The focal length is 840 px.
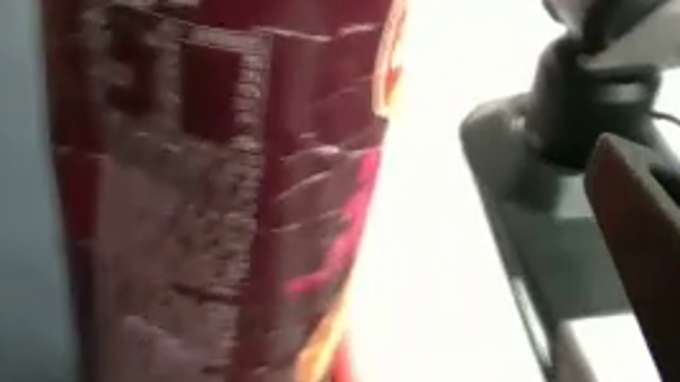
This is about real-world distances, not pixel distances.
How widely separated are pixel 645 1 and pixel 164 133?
0.45 meters

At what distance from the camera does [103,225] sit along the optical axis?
15.5 cm

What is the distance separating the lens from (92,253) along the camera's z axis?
16.2 centimetres

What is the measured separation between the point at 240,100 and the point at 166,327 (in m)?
0.06

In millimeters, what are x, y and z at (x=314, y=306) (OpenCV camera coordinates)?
(-6, 23, 166)

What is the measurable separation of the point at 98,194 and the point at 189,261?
0.02m

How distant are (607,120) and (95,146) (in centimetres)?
48.7

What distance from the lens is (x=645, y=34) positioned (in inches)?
21.50

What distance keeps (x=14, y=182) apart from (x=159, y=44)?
8.43 inches

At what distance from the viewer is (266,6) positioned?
0.12 meters

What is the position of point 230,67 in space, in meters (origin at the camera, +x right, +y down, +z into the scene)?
(-0.017, -0.018, 0.125)

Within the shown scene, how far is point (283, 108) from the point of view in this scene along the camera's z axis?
129 mm

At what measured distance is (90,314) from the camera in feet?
0.57

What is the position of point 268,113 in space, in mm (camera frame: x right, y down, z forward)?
(-11, -12, 129)

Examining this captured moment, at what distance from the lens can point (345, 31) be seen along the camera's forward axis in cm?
12.5

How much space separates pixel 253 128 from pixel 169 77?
1.5cm

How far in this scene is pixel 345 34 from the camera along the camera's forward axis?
0.410ft

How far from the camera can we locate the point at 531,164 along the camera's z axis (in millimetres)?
604
